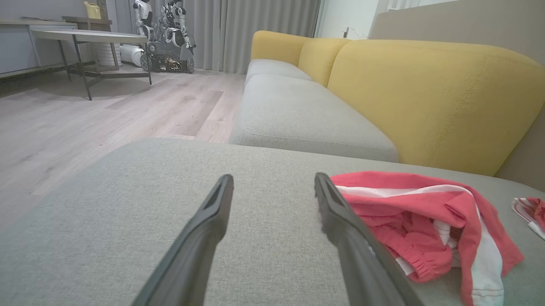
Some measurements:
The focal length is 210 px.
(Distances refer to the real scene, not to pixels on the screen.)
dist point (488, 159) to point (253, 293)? 84.1 cm.
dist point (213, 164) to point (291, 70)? 181.7 cm.
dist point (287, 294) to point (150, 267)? 13.5 cm.
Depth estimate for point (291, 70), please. 194.0 cm.
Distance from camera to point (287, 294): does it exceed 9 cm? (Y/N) Y.
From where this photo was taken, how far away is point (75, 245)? 20.9 cm.
